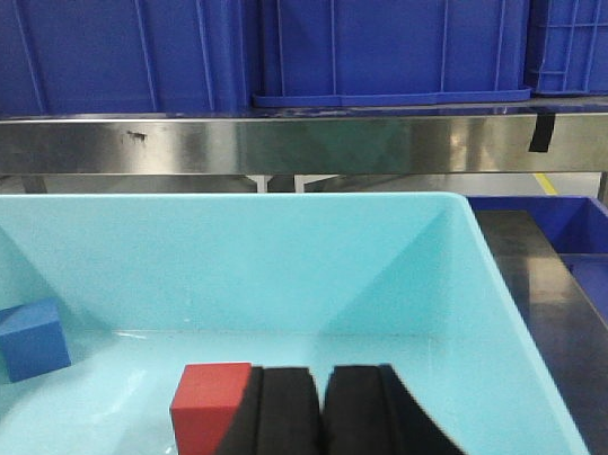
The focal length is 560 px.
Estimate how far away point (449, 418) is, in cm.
30.2
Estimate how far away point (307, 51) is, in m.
0.708
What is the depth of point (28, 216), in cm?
36.6
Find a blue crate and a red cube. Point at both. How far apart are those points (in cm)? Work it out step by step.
Blue crate: pixel (333, 51), depth ≈ 70.3 cm
Red cube: pixel (208, 399), depth ≈ 26.8 cm
Gap in the image plane ≈ 33.0 cm
Depth gap = 70.3 − 26.8 = 43.5 cm
Straight-line distance = √(gap in the image plane² + depth gap²) = √(33.0² + 43.5²) = 54.6 cm
